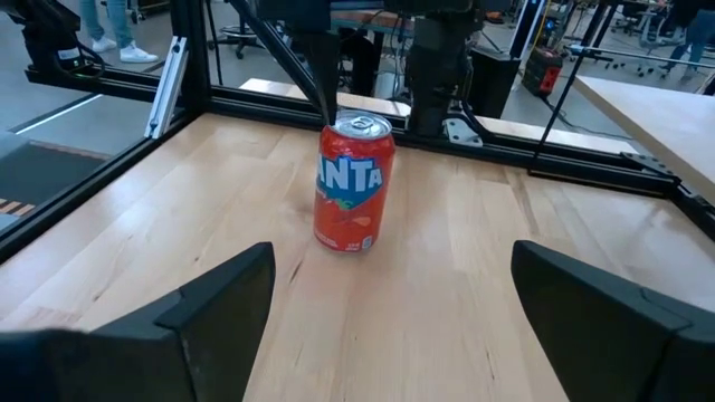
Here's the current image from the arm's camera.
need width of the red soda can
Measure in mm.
60mm.
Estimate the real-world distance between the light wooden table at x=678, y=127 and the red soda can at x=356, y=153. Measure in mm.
290mm.
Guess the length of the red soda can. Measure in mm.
127mm.
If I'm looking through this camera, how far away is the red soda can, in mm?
284mm.
